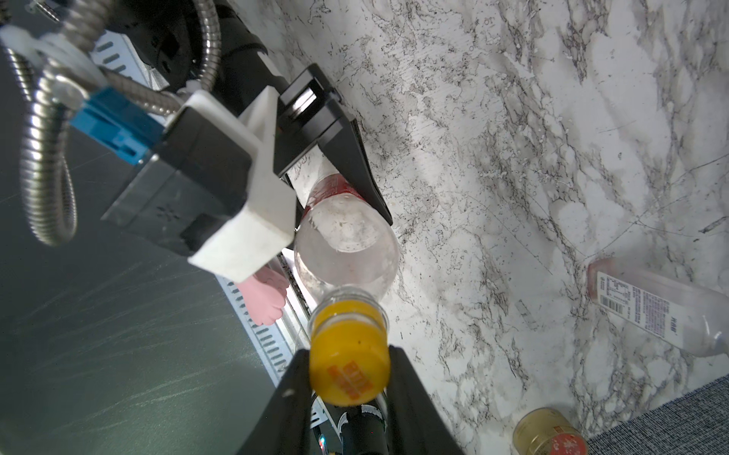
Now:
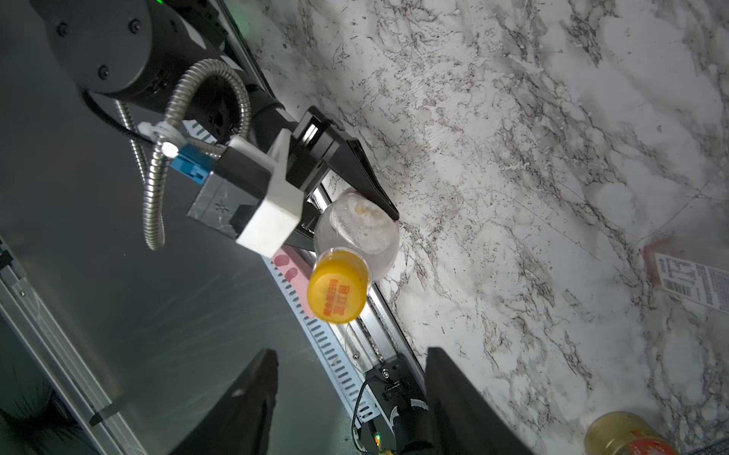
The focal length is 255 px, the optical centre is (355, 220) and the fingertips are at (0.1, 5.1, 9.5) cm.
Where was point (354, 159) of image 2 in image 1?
[356, 148]
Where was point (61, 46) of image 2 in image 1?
out of view
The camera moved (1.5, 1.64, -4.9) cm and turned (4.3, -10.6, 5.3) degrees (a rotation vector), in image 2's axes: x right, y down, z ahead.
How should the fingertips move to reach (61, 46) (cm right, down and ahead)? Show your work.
Match in image 1: out of view, so can't triangulate
Estimated depth ≈ 12.4 cm
Right of the camera ≈ -14.3 cm
Down from the camera ≈ -7.9 cm
Offset = (right, down, depth) − fingertips = (-14.3, -7.9, 12.4) − (0.1, 5.1, 9.5) = (-14.4, -13.0, 2.9) cm
Between the fingers? no
